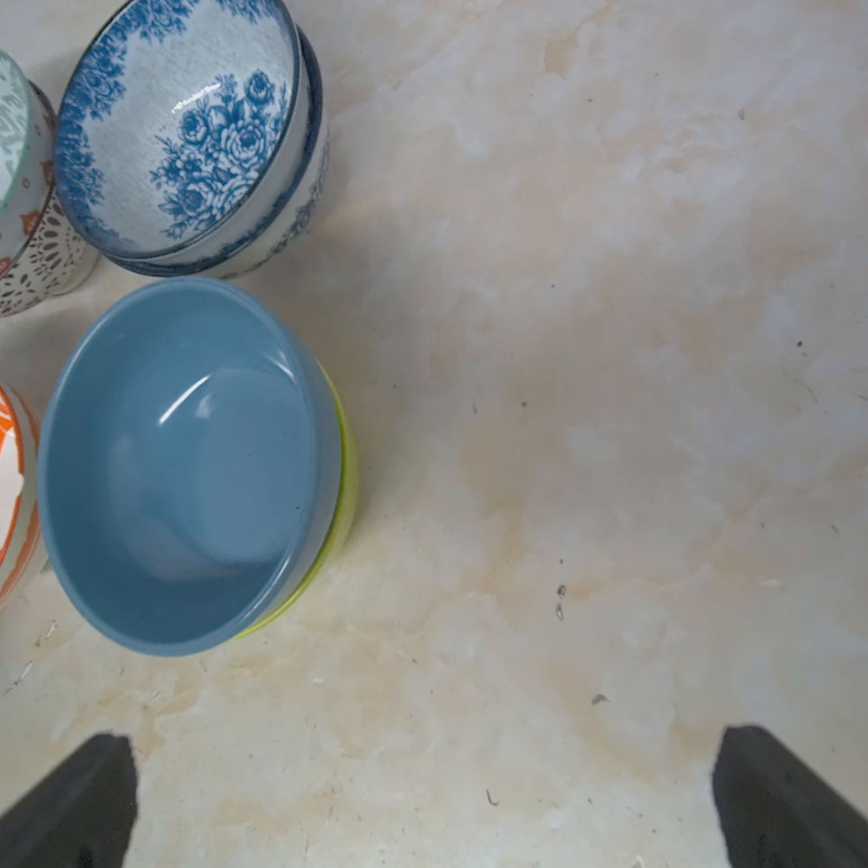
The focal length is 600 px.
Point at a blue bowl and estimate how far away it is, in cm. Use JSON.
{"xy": [196, 462], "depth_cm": 24.3}
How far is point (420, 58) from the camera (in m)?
0.28
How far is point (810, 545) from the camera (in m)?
0.20
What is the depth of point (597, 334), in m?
0.24
